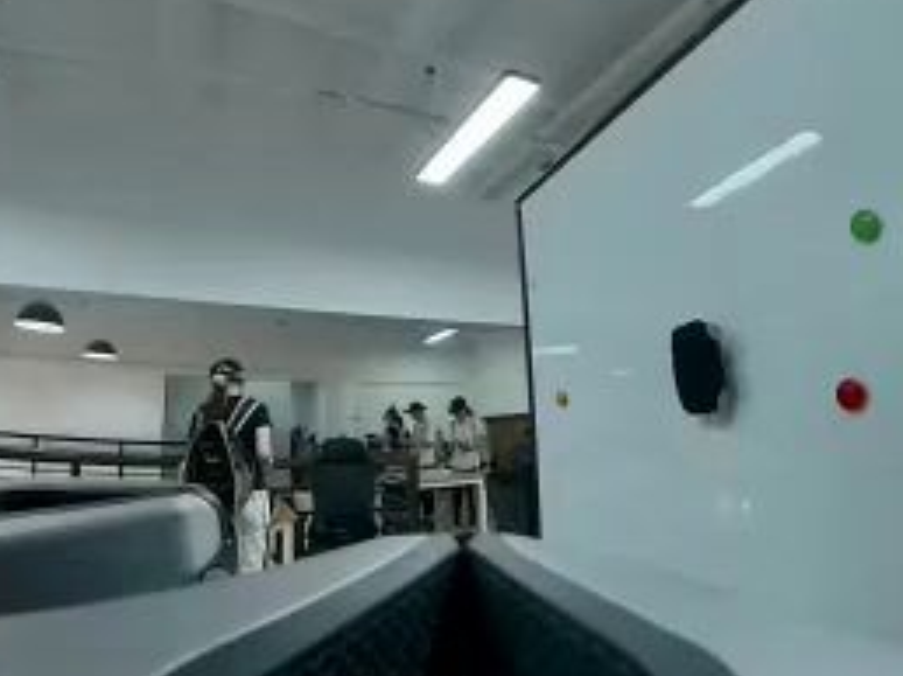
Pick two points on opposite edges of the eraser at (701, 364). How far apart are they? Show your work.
Actual size ≈ 11.9 cm
Edges: (696, 319), (707, 417)
Size in pixels = √((707 - 696)² + (417 - 319)²) = 99 px
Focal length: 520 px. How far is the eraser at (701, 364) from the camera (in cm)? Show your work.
Depth = focal length × actual size / size in pixels = 520 × 11.9 / 99 = 62.5 cm
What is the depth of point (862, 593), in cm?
38.8
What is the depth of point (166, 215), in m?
4.073
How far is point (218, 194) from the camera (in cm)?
422.4
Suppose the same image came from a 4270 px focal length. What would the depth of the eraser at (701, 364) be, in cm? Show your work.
Depth = focal length × actual size / size in pixels = 4270 × 11.9 / 99 = 513.3 cm
